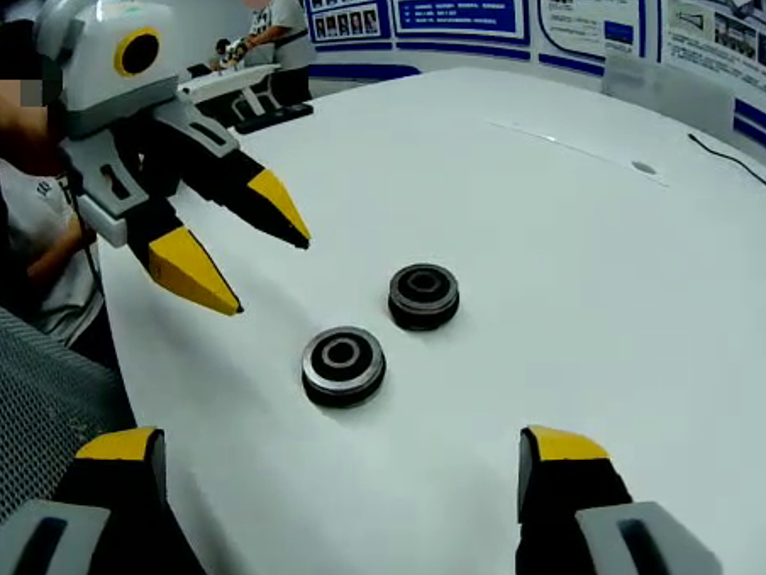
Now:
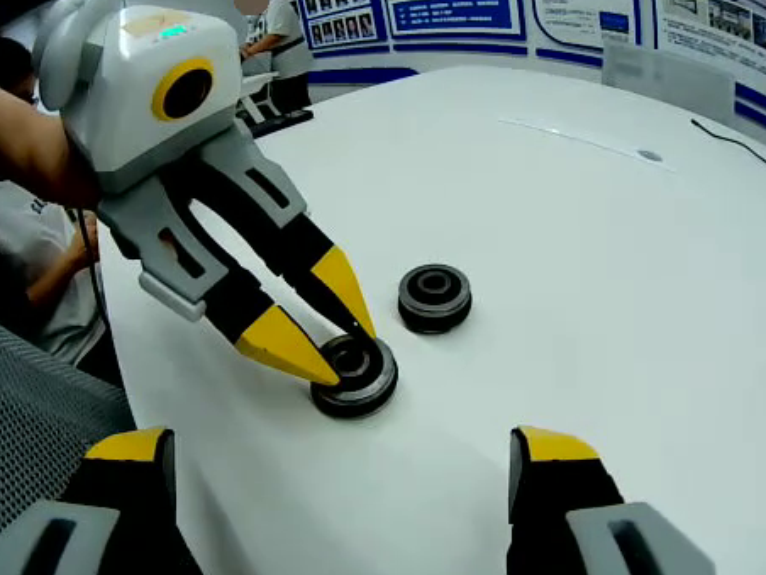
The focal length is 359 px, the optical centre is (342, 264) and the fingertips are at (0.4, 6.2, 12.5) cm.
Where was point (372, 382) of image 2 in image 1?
[361, 374]
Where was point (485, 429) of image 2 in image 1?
[475, 426]
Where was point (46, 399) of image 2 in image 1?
[45, 380]
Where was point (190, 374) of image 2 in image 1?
[184, 359]
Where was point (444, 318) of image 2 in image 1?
[433, 315]
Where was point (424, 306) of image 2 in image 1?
[413, 303]
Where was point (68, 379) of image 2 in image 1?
[66, 361]
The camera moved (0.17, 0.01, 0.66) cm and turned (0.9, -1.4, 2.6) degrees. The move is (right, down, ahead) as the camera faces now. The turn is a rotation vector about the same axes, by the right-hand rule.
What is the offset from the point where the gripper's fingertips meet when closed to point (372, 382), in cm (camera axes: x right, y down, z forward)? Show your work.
Same point in image 1: (361, 374)
Lens distortion: small
Corrected for the turn = (361, 374) rotated by (-0.9, 1.4, -2.6) degrees = (375, 379)
Disparity in x = 375 - 372 = 3 px, too small to triangulate
Depth by eye: about 15.7 cm
Right of the camera: about 1.4 cm
Down from the camera: about 5.4 cm
From the fingertips = (right, down, depth) - fingertips = (1.4, 5.4, 15.7) - (0.4, 6.2, 12.5) = (1.0, -0.8, 3.2) cm
Between the fingers? no
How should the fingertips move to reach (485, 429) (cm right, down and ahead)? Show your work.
Same point in image 1: (475, 426)
Lens distortion: too large to triangulate
Depth by eye: about 14.2 cm
Right of the camera: about 6.5 cm
Down from the camera: about 7.5 cm
From the fingertips = (right, down, depth) - fingertips = (6.5, 7.5, 14.2) - (0.4, 6.2, 12.5) = (6.1, 1.3, 1.7) cm
Between the fingers? no
